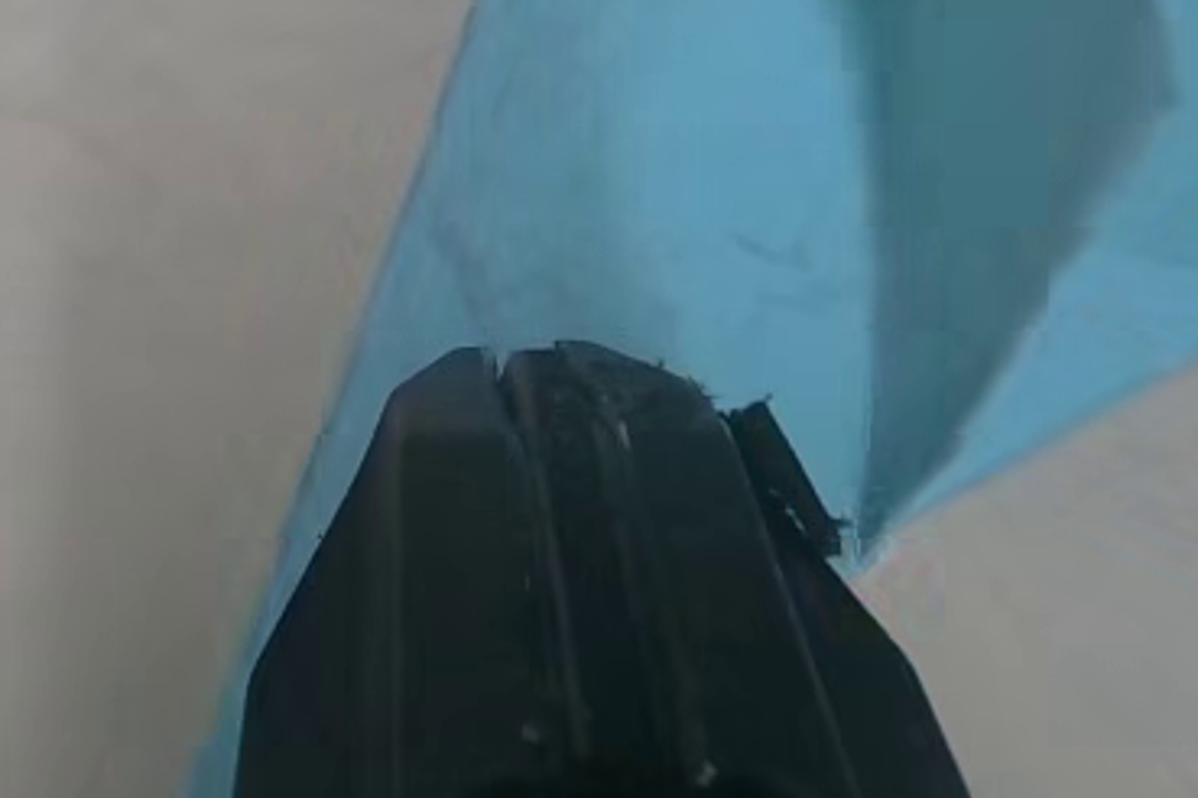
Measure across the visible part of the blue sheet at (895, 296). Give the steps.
Real size ≈ 6.0 cm
Endpoints: (436, 133), (1143, 384)
Apparent size = √((1143 − 436)² + (384 − 133)²) = 750 px
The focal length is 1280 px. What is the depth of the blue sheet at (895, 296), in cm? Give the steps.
Distance from the camera = focal length × real size / apparent size = 1280 × 6.0 / 750 = 10.2 cm
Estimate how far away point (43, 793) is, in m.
0.094
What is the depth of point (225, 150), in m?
0.118
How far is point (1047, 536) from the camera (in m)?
0.092
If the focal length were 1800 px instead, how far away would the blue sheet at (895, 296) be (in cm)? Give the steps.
Distance from the camera = focal length × real size / apparent size = 1800 × 6.0 / 750 = 14.4 cm
